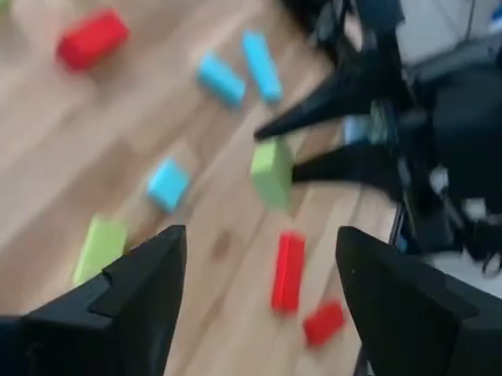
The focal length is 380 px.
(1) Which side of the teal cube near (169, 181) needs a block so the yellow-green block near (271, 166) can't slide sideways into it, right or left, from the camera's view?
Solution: right
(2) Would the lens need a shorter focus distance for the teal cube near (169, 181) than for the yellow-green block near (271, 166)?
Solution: no
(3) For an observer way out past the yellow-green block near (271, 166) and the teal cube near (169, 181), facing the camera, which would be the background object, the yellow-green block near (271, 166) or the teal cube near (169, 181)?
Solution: the yellow-green block
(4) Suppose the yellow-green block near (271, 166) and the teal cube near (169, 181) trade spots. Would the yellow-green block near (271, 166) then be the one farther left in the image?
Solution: yes
